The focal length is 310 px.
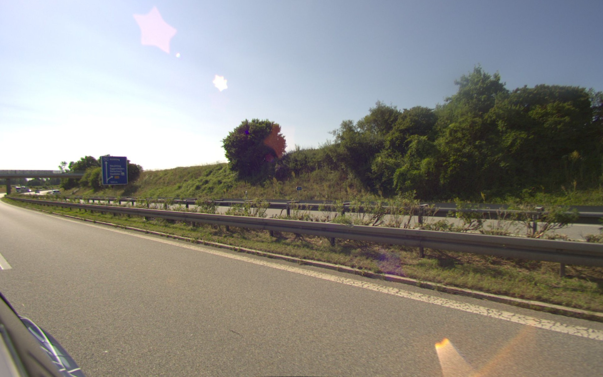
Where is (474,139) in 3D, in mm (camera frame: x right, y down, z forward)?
(11988, -3130, 21160)

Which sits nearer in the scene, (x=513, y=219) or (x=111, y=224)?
(x=513, y=219)

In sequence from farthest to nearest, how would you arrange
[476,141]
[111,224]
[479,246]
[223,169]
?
[223,169], [476,141], [111,224], [479,246]

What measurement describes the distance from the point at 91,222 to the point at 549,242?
18.5 m

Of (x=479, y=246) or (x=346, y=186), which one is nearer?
(x=479, y=246)

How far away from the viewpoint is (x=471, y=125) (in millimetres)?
21301

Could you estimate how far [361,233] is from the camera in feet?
20.2

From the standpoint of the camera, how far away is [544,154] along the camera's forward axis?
1861cm

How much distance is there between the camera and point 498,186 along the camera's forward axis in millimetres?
19564

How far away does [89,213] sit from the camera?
19.3m

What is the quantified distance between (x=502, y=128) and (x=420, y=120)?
18.3 feet

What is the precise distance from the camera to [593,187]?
16911 mm

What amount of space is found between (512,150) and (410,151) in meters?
6.15

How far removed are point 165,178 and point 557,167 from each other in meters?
55.9

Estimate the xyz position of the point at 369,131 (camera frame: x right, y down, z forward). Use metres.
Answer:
(6.69, -4.95, 28.77)

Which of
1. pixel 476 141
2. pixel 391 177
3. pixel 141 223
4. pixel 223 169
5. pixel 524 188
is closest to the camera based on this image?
pixel 141 223

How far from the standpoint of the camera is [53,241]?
32.7ft

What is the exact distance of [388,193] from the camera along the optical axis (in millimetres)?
24197

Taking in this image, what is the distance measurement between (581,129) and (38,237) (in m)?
27.6

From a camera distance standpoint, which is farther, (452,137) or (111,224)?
(452,137)

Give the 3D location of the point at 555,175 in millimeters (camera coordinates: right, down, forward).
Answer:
(15103, -666, 18308)

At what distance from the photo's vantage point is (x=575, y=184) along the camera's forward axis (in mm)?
17561

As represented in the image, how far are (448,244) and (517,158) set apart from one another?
18.6 metres
